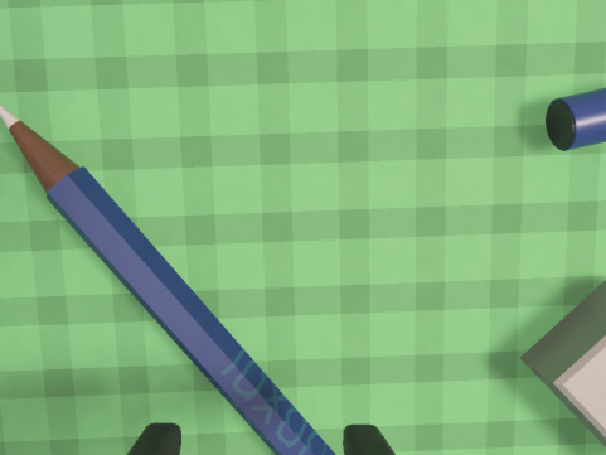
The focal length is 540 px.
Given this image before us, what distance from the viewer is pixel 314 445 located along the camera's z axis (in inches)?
4.42

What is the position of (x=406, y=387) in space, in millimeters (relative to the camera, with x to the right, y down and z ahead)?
(23, 35, 121)

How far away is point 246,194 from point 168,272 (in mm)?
23

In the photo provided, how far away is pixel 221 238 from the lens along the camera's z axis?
113 millimetres

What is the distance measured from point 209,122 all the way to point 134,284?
0.036 meters

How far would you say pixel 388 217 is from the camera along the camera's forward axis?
11.6 centimetres

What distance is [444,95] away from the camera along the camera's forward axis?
113 millimetres

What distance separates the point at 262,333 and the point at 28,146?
6.0cm

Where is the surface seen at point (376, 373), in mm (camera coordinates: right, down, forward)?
(16, 32, 120)

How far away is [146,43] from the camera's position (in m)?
0.107

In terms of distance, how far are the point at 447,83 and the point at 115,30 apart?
6.8 centimetres

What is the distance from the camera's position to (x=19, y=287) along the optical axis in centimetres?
11.1

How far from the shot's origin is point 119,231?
0.336ft

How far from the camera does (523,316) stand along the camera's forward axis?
0.396ft
